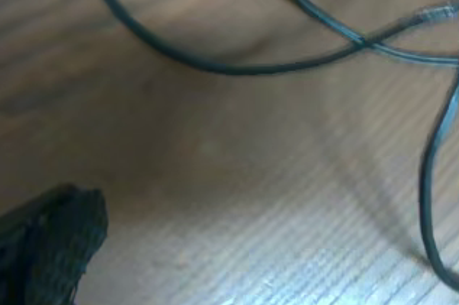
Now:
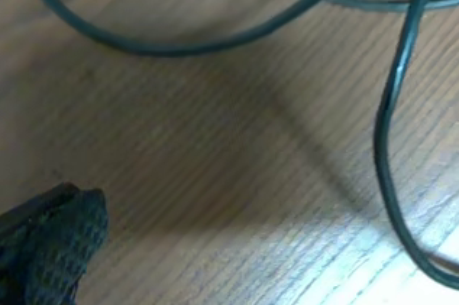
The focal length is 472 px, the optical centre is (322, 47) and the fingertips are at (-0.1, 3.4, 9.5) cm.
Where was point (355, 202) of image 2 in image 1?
[377, 228]
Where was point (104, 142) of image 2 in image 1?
[157, 150]
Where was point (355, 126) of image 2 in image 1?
[380, 161]
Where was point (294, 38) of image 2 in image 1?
[336, 75]
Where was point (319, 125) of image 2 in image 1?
[351, 156]
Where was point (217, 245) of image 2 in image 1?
[256, 257]
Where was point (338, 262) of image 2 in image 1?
[358, 283]
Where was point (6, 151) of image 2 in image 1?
[59, 150]
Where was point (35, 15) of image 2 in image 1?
[101, 22]
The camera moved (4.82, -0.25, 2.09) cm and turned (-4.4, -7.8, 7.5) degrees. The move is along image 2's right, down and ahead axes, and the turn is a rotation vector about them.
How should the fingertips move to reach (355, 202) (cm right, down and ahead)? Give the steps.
In image 1: (377, 228)
Lens distortion: small
With the camera's turn undone = (377, 228) rotated by (4.4, 7.8, -7.5) degrees = (462, 179)
Parallax in x = 462 − 355 = 107 px
Pixels from centre = 462 − 322 = 140 px
Depth = (focal length × move right − pixels from centre × move ahead) / parallax = (472 × 4.82 − 140 × 2.09) / 107 = (2275.04 − 292.6) / 107 = 1982.44 / 107 = 18.5 cm
Right of the camera = (x − centre x) × depth / focal length = (355 − 322) × 18.5 / 472 = 1.3 cm
Down from the camera = (y − centre y) × depth / focal length = (202 − 47) × 18.5 / 472 = 6.1 cm
Offset = (right, down, depth) − fingertips = (1.3, 6.1, 18.5) − (-0.1, 3.4, 9.5) = (1.4, 2.7, 9.0) cm
Would the fingertips close on that exact spot? no
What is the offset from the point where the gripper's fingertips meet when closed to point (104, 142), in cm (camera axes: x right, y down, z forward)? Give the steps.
In image 1: (157, 150)
Lens distortion: small
With the camera's turn undone = (157, 150) rotated by (4.4, 7.8, -7.5) degrees = (240, 125)
Parallax in x = 240 − 104 = 136 px
Pixels from centre = 240 − 322 = -82 px
Depth = (focal length × move right − pixels from centre × move ahead) / parallax = (472 × 4.82 − (-82) × 2.09) / 136 = (2275.04 − (-171.38)) / 136 = 2446.42 / 136 = 18.0 cm
Right of the camera = (x − centre x) × depth / focal length = (104 − 322) × 18.0 / 472 = -8.3 cm
Down from the camera = (y − centre y) × depth / focal length = (142 − 47) × 18.0 / 472 = 3.6 cm
Offset = (right, down, depth) − fingertips = (-8.3, 3.6, 18.0) − (-0.1, 3.4, 9.5) = (-8.2, 0.2, 8.5) cm
Would the fingertips close on that exact spot? no
